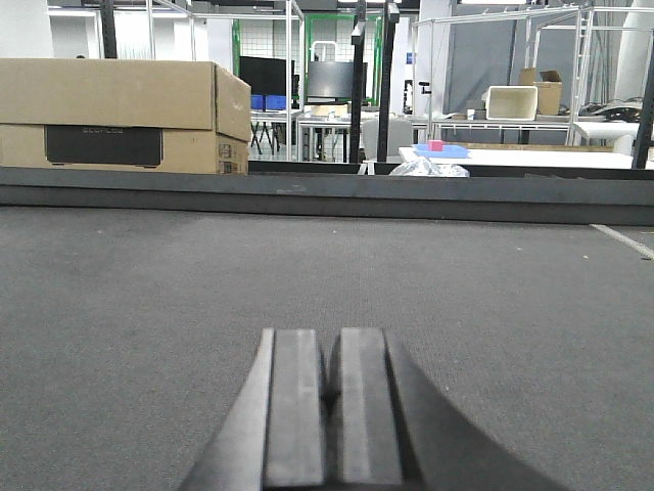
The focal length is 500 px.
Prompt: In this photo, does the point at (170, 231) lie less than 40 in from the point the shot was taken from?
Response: yes

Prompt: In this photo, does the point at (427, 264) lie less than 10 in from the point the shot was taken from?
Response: no

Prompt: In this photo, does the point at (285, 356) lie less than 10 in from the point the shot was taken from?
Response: yes

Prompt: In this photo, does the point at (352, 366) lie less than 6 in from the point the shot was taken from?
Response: yes

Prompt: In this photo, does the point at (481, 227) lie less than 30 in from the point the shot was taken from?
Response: no

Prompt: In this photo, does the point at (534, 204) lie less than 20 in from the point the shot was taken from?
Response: no

